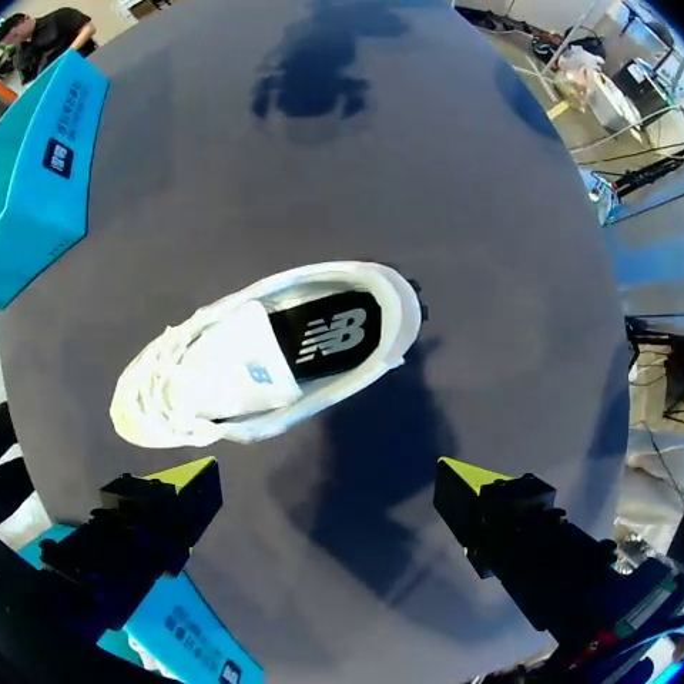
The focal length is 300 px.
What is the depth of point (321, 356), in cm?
22.1
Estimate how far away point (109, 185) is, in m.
0.274
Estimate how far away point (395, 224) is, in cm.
25.9
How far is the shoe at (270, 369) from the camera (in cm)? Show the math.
Real size ≈ 9.2 cm
Edge pixels: (234, 292), (296, 423)
Size in pixels = √((296 - 234)² + (423 - 292)²) = 145 px
Distance = focal length · real size / size in pixels = 300 · 9.2 / 145 = 19.0 cm
